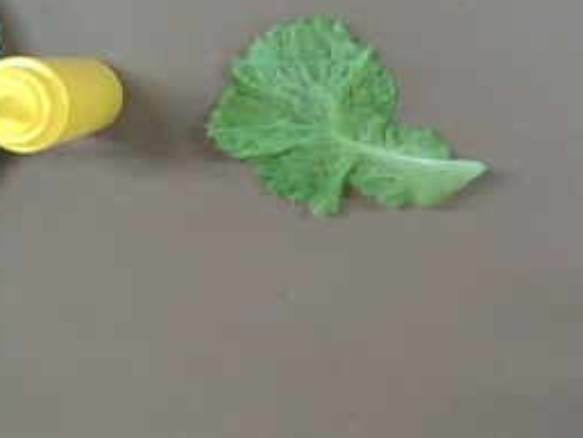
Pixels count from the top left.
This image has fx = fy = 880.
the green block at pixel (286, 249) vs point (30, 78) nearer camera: no green block in this image
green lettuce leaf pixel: (325, 121)
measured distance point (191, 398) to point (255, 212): 14.0cm
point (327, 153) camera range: 56.3cm
